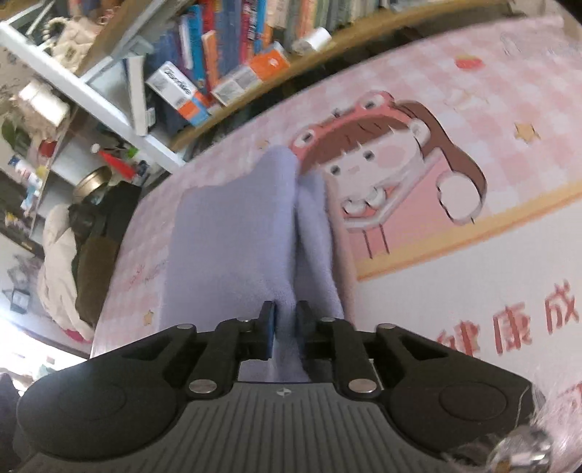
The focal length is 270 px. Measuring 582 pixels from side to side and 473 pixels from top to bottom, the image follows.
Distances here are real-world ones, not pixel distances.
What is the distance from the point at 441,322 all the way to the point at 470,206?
0.085 meters

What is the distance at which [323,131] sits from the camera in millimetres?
302

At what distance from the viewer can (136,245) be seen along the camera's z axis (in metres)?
0.504

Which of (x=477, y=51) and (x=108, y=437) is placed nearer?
(x=108, y=437)

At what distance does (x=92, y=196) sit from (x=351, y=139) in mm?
743

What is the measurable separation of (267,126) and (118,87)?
411 millimetres

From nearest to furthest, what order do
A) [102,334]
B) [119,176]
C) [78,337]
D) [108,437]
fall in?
[108,437], [102,334], [119,176], [78,337]

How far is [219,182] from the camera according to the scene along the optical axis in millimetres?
393

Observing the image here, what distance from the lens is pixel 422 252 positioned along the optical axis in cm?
17.0

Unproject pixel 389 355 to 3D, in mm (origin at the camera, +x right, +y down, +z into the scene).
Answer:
(31, 33, 70)

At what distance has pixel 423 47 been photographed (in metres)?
0.270

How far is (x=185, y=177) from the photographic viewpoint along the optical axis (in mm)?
502

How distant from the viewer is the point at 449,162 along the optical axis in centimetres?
18.4

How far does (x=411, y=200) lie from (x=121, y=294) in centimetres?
50.0

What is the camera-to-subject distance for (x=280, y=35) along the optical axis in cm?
38.3

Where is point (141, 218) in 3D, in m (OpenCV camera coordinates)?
(-0.323, -0.056, 0.561)

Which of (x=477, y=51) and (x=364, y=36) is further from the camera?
(x=364, y=36)

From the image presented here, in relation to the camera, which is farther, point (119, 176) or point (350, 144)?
point (119, 176)

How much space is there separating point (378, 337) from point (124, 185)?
753 millimetres

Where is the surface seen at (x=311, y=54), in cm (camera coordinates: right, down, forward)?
(4.6, -30.3, 35.9)

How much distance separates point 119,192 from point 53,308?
0.431 m

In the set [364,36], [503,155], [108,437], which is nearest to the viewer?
[108,437]

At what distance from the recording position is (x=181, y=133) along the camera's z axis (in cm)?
54.0
